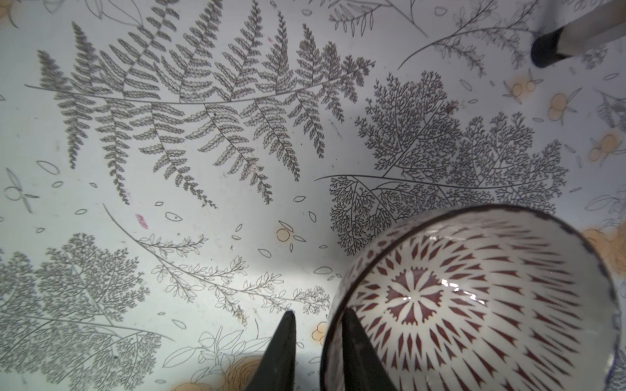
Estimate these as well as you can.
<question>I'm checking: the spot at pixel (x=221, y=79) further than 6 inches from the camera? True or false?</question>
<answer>False.</answer>
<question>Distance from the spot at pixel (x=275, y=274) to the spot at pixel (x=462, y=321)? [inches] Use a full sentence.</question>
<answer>Measured in 3D, the distance from the spot at pixel (x=462, y=321) to the spot at pixel (x=275, y=274) is 4 inches.</answer>
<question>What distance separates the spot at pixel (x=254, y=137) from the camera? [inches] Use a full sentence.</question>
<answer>The estimated depth of the spot at pixel (x=254, y=137) from the camera is 5 inches.</answer>
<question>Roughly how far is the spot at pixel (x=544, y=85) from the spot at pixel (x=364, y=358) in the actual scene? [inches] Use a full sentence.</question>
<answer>The segment joining the spot at pixel (x=544, y=85) and the spot at pixel (x=364, y=358) has a length of 7 inches.</answer>
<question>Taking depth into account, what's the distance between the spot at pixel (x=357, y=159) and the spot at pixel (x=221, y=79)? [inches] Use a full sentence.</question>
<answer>The distance of the spot at pixel (x=357, y=159) from the spot at pixel (x=221, y=79) is about 3 inches.</answer>
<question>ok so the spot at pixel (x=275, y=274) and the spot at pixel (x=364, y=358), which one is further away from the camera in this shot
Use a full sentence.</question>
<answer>In terms of distance to the camera, between the spot at pixel (x=275, y=274) and the spot at pixel (x=364, y=358) the larger belongs to the spot at pixel (x=275, y=274).</answer>
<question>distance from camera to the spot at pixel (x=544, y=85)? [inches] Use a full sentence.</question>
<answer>The spot at pixel (x=544, y=85) is at a depth of 5 inches.</answer>
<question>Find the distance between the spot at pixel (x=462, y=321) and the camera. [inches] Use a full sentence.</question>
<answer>From the viewpoint of this photo, the spot at pixel (x=462, y=321) is 5 inches away.</answer>
